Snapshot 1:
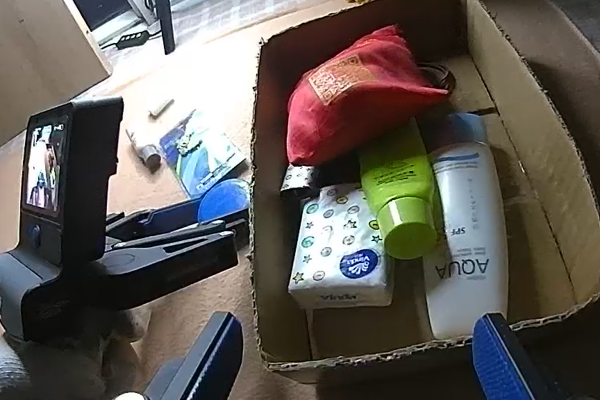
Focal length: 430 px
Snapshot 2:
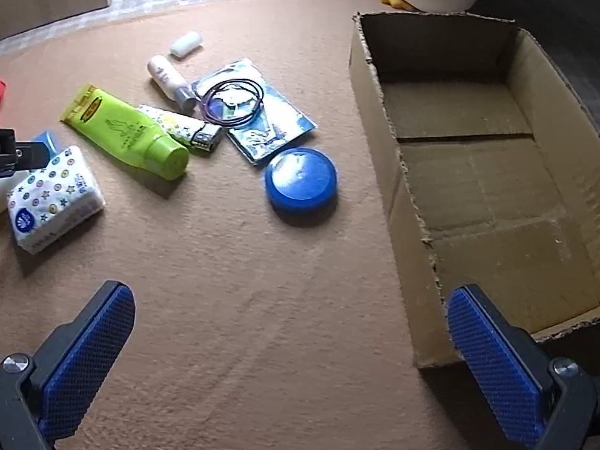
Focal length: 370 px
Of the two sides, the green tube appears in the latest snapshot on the left.
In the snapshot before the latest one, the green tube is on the right.
